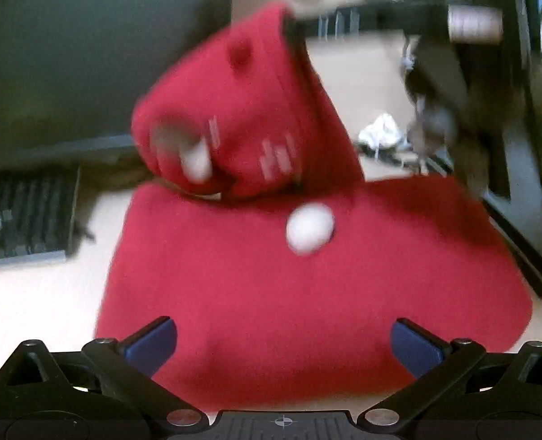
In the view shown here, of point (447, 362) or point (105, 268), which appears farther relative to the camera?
point (105, 268)

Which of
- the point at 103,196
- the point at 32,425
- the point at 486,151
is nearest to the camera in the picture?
the point at 32,425

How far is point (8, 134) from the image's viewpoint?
0.303 m

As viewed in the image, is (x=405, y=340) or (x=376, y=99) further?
(x=376, y=99)

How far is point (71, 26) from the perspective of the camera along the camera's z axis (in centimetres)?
27.1

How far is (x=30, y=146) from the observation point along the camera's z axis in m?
0.317

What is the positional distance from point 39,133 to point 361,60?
0.512 m

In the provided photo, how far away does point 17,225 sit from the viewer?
31.2cm

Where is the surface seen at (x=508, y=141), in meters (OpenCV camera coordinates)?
(0.136, -0.048, 0.156)

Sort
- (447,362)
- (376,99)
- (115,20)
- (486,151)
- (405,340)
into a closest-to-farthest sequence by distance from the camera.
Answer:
(447,362) < (405,340) < (486,151) < (115,20) < (376,99)

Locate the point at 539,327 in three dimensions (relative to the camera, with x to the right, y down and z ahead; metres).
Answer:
(0.294, 0.114, 0.266)

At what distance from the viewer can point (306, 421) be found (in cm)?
5.8

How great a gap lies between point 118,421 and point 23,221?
1.222ft

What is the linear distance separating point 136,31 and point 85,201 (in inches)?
9.34

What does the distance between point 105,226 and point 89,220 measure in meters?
0.030

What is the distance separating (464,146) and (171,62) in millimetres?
289

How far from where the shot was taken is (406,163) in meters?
0.559

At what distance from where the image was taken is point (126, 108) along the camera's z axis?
32.9 centimetres

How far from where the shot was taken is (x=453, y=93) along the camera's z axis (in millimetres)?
162

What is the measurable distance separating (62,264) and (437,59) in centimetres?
38.1

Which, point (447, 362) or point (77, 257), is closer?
point (447, 362)

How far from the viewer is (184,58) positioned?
12.48 inches

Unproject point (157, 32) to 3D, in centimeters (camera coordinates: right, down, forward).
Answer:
(-11.9, -19.7, 29.8)
